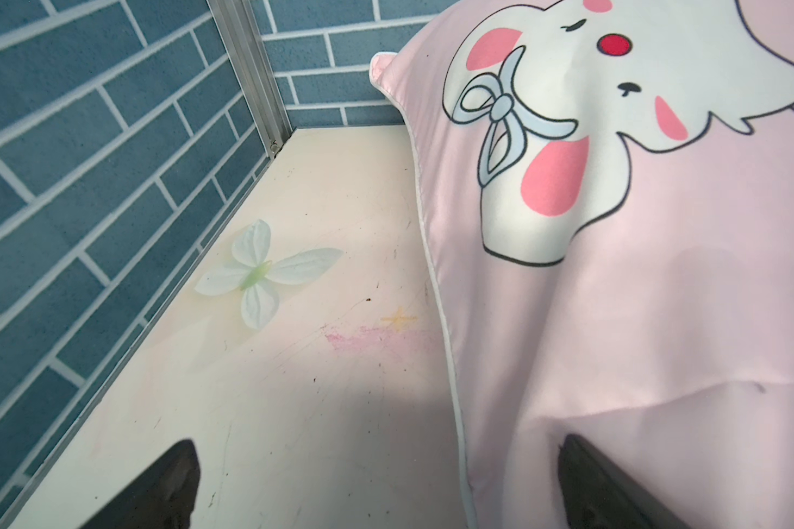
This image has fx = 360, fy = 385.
State the lateral offset of the pale butterfly near (257,275) with respect to the gripper tips. Answer in mm. -> 104 mm to the left
Forward gap along the approach axis between gripper tips and the pale butterfly near (257,275), in mm? -> around 196 mm
Am I, at my fingertips, closer than 130 mm to the pink fabric near (714,307)? Answer yes or no. -> yes
